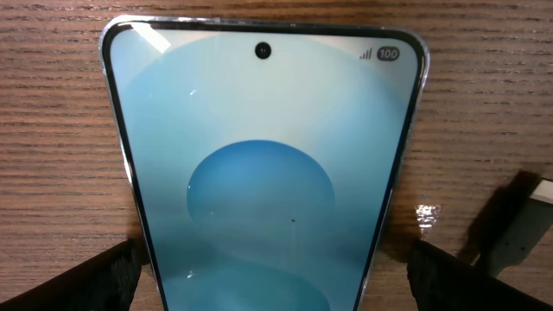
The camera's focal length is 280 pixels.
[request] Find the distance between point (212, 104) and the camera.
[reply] About 6.8 cm
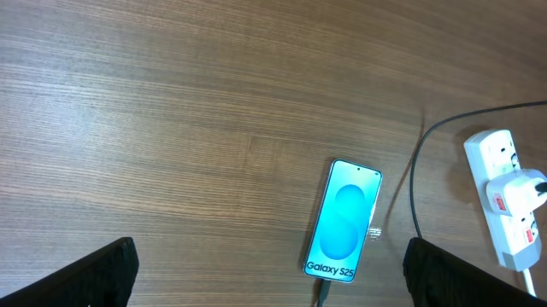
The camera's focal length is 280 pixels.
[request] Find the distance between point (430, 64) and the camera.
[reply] About 37.3 cm
